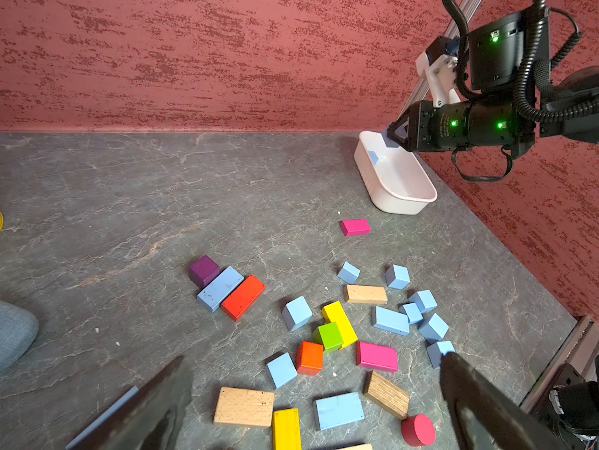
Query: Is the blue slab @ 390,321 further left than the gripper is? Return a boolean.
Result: false
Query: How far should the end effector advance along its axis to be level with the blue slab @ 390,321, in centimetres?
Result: 23.9 cm
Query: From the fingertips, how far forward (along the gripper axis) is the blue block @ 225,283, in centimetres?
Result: 22.5 cm
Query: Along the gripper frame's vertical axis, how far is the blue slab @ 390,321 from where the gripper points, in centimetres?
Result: 23.3 cm down
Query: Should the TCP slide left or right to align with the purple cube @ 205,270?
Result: left
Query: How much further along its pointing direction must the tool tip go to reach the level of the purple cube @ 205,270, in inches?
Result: 8.8 in
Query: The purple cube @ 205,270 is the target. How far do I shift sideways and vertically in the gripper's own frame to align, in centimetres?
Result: 15.3 cm left; 12.5 cm down
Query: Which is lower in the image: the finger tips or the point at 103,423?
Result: the point at 103,423
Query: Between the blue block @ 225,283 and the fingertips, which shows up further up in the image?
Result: the blue block @ 225,283
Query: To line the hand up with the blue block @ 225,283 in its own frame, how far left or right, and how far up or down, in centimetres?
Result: 13.0 cm left; 14.9 cm down
